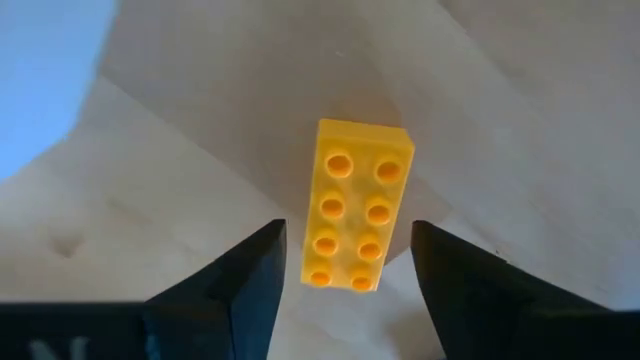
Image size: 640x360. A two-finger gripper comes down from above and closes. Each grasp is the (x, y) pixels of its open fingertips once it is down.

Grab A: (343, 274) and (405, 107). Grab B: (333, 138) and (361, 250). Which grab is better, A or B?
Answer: A

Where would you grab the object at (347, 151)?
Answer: [[282, 191], [413, 207]]

